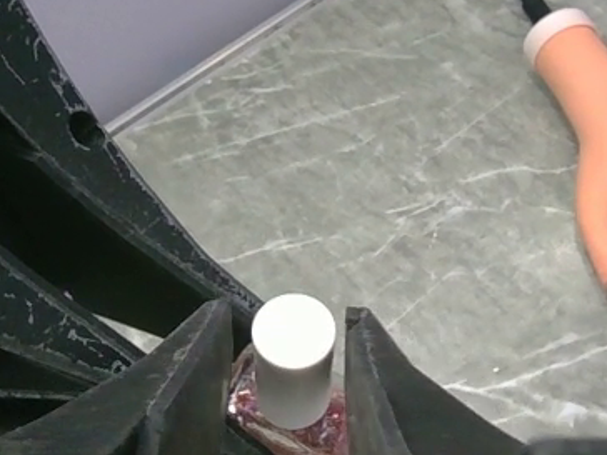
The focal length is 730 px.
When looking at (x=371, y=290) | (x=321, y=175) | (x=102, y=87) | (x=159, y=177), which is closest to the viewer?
(x=371, y=290)

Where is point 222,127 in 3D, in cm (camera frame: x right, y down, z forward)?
(-6.6, -8.2, 59.6)

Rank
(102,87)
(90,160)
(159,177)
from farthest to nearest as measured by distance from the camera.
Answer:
(102,87)
(159,177)
(90,160)

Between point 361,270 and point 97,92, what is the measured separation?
318 mm

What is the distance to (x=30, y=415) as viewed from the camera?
0.166m

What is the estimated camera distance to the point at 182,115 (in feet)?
2.029

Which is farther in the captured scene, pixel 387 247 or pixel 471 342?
pixel 387 247

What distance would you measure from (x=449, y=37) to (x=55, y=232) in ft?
1.511

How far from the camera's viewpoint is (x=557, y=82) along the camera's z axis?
0.478 m

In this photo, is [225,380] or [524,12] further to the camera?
[524,12]

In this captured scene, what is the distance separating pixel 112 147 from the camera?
0.161 m

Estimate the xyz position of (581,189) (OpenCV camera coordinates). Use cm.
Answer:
(17.2, -2.4, 44.6)

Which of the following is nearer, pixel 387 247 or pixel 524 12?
pixel 387 247

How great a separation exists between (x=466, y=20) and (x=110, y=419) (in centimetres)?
54.5

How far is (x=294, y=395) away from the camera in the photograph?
14.1cm

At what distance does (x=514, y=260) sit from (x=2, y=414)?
0.358m

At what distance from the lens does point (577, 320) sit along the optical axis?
1.412 ft

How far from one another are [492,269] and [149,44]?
37.0 cm

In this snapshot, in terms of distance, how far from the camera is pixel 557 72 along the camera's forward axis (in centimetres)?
47.8

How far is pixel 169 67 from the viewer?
67.3cm

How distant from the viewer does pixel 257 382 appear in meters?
0.144

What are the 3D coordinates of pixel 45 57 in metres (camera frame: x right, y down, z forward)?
(-0.054, -0.035, 0.151)

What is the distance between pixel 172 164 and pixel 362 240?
0.603 feet
